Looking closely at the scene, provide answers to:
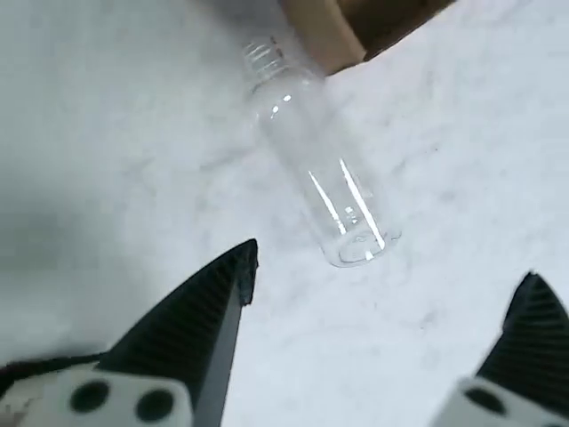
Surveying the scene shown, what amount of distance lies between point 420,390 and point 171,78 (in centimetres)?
25.3

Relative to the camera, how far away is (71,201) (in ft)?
0.716

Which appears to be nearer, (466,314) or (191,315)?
(191,315)

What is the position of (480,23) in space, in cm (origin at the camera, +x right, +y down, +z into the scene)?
(10.8, -11.0, 23.2)

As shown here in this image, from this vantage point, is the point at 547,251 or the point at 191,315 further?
the point at 547,251

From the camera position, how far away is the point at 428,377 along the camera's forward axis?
0.897ft

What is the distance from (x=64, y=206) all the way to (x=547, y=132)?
286mm

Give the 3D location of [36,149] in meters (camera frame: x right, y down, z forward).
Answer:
(-0.130, -0.033, 0.204)

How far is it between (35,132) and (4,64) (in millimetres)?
35

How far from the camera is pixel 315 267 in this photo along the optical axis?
0.814 feet

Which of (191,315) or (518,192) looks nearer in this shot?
(191,315)

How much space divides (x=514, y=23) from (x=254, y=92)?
0.516ft

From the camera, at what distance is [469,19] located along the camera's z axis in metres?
0.231

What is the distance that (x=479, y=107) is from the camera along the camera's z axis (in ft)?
0.784

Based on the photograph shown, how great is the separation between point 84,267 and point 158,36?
0.132m

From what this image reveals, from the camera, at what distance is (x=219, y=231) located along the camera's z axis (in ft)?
0.772

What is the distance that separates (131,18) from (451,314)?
0.841 ft

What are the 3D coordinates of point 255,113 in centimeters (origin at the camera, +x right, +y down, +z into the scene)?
(-2.1, -5.6, 22.6)

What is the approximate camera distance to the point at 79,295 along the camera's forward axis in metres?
0.229

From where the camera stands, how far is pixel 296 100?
226 mm

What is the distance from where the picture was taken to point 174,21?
210 mm
